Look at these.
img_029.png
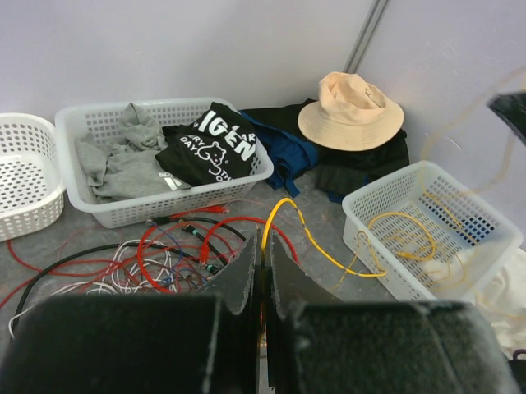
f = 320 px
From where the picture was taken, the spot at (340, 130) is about 72.9cm away.
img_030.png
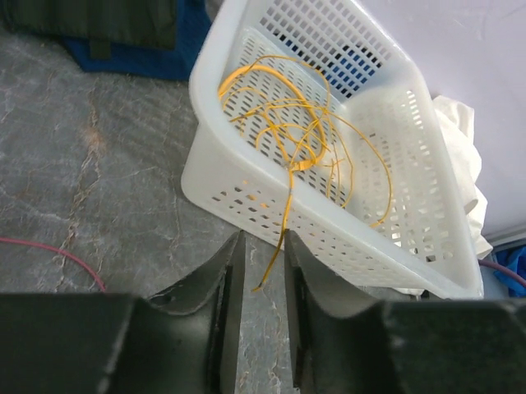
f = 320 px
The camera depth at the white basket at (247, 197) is 19.4cm.
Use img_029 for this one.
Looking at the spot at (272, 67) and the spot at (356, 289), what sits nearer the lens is the spot at (356, 289).
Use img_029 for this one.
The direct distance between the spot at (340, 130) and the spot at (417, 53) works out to 28.1cm.
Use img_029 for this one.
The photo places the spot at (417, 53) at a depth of 77.0cm.
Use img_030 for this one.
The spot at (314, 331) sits 6.8cm from the camera.
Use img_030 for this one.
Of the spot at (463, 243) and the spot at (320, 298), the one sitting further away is the spot at (463, 243).
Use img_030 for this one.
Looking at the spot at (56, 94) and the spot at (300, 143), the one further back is the spot at (300, 143).
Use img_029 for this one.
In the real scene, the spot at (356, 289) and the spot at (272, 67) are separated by 55.4cm, point to point.
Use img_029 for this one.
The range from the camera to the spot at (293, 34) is 75.7cm.
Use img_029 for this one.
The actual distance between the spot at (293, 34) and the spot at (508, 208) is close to 61.8cm.
